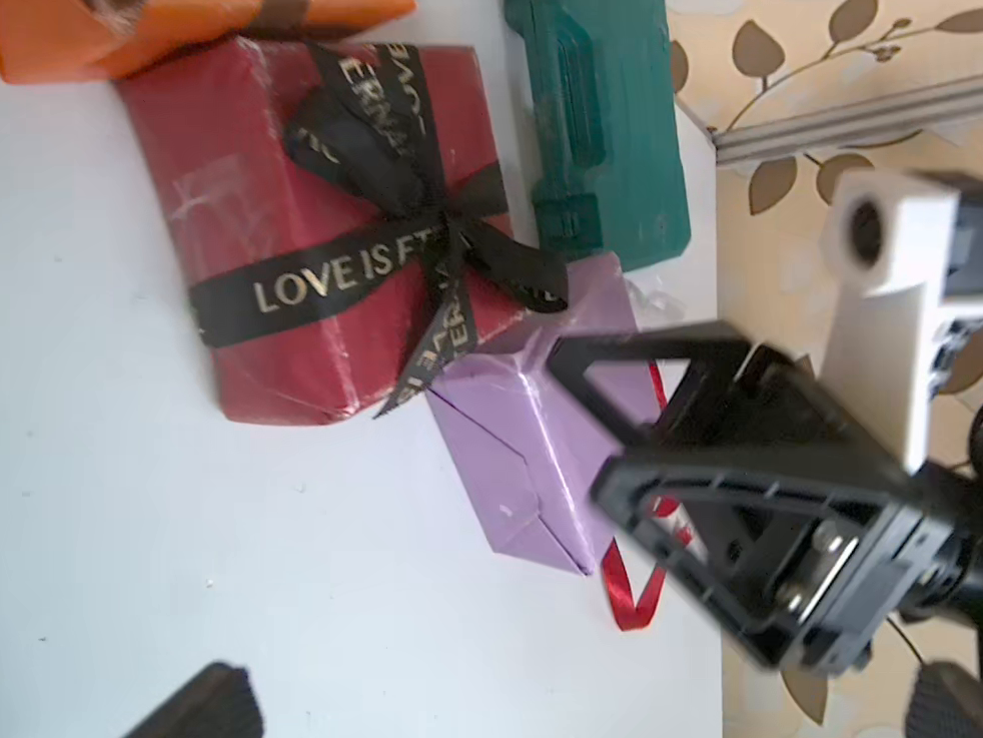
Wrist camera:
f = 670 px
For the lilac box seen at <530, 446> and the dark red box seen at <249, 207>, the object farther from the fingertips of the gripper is the lilac box.
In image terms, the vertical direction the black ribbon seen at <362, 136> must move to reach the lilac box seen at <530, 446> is down.
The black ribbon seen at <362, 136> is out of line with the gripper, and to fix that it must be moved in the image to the right.
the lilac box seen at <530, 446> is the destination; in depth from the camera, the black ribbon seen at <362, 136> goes farther
